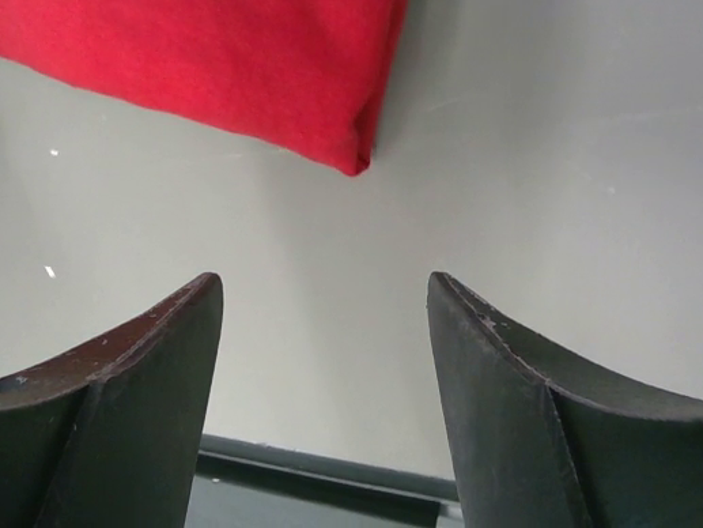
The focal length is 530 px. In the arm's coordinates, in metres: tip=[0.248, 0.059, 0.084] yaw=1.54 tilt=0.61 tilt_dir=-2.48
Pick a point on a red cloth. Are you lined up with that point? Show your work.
Red cloth: at (233, 3)
Where the gripper would land if lowered straight down: (403, 185)
Gap right in the image ≈ -0.054 m
Gap up in the image ≈ 0.068 m
Image right, in the arm's axes = (cos(yaw), sin(yaw)) = (cos(1.54), sin(1.54)) = (0.031, 1.000)
Image up, in the arm's axes = (-sin(yaw), cos(yaw)) = (-1.000, 0.031)
Move = gap right * image right + gap up * image up = -0.054 * (0.031, 1.000) + 0.068 * (-1.000, 0.031) = (-0.070, -0.052) m
Target = tip + move = (0.248, 0.059) + (-0.070, -0.052) = (0.178, 0.007) m
Distance to move = sqrt((-0.070)^2 + (-0.052)^2) = 0.087 m
Lined up (within 0.02 m)? 0.087 >= 0.02, so no
